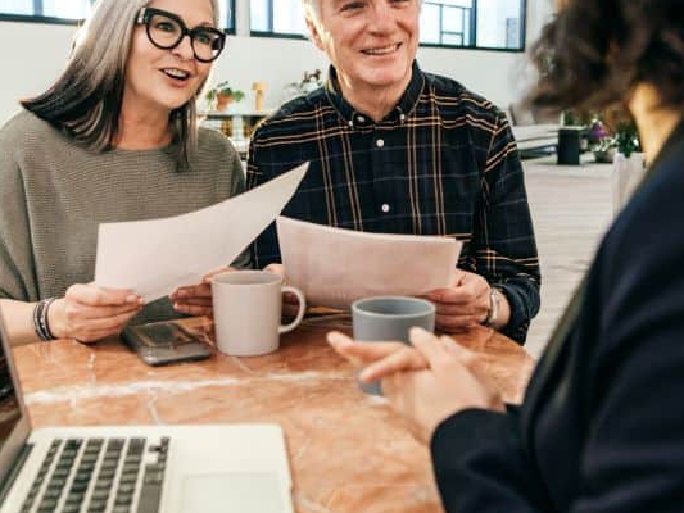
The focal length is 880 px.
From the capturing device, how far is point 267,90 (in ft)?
28.3

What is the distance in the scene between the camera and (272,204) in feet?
4.28

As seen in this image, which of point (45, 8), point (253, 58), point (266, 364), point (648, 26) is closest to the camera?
point (648, 26)

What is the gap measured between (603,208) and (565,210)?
43 cm

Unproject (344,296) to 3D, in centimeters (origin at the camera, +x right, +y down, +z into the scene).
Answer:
(0, 6, 139)

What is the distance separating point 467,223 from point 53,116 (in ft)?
2.94

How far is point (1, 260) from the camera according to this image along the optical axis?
1730mm

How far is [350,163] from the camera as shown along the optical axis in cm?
192

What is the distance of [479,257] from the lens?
1.88 meters

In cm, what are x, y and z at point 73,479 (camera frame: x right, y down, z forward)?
(-25, 21, 84)

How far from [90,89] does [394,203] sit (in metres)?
0.68

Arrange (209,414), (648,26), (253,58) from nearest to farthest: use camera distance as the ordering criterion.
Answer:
(648,26) → (209,414) → (253,58)

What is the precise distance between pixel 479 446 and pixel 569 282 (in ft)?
15.0

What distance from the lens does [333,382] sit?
1.20 meters

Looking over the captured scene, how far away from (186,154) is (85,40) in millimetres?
312

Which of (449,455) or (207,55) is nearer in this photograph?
(449,455)

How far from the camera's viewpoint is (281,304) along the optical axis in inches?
56.1

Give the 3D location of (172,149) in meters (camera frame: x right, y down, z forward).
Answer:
(-0.37, -0.23, 1.90)

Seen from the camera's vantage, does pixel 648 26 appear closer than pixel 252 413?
Yes

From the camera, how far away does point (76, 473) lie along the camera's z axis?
2.79 ft

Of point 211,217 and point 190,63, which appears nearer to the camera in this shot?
point 211,217

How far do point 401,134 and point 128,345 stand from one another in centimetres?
80

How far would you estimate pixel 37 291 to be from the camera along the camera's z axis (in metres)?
1.78
